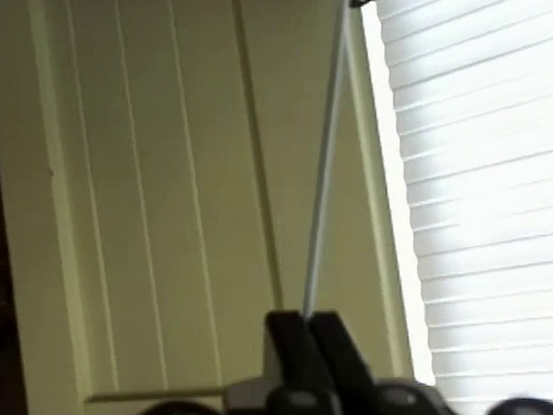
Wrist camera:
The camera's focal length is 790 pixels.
Does point x=38, y=26 or point x=518, y=222 sit farther from the camera? Format: JSON
=> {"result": "point x=38, y=26"}
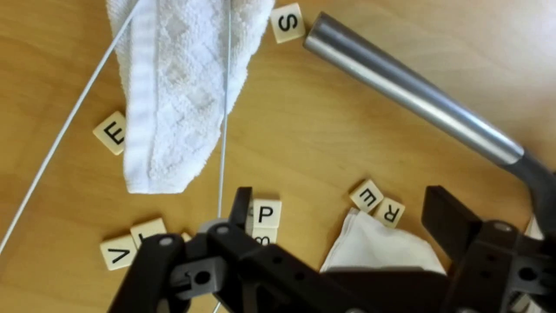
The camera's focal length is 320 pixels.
Does the spatula near x=412, y=87 or point x=450, y=201 sit farther from the camera? Format: JSON
=> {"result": "spatula near x=412, y=87"}
